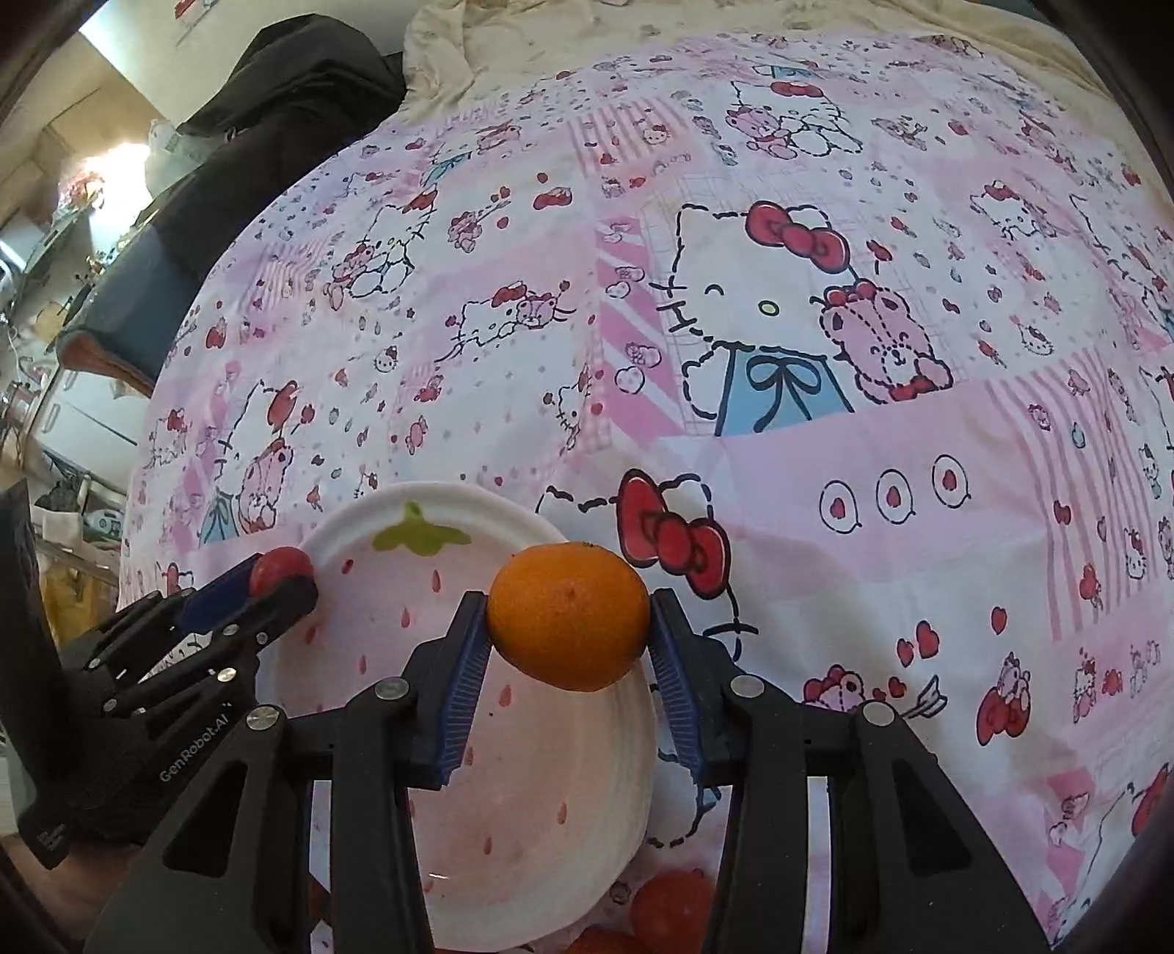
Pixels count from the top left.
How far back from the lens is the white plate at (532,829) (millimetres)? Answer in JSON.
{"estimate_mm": 134}
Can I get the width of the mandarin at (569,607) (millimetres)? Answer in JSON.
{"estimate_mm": 38}
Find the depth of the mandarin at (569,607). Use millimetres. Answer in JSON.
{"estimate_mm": 96}
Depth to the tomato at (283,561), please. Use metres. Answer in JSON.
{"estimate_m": 0.17}
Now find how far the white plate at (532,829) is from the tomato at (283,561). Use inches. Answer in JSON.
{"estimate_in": 6}
